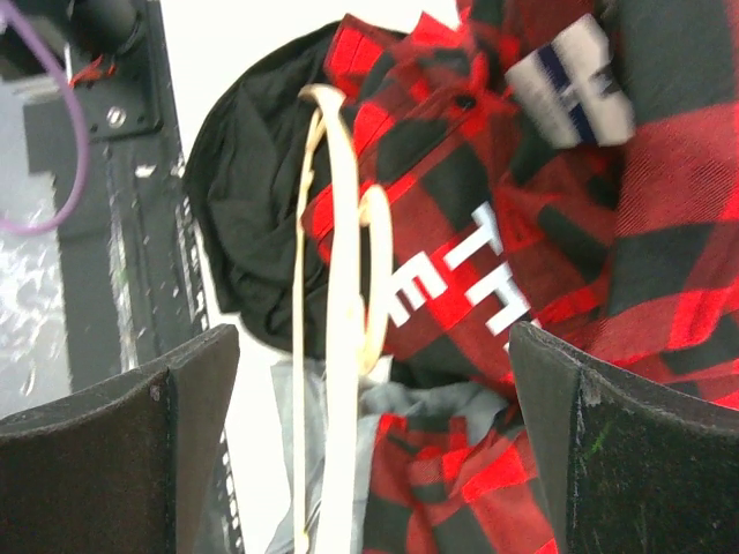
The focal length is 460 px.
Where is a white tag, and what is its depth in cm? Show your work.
Pixel: (562, 83)
Edges: (546, 45), (615, 144)
Apparent size = √((615 − 546)² + (144 − 45)²) = 121 px
Real size ≈ 5.3 cm
Depth = focal length × real size / apparent size = 460 × 5.3 / 121 = 20.1 cm
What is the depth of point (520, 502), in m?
0.25
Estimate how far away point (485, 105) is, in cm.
23.9
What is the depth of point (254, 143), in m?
0.34
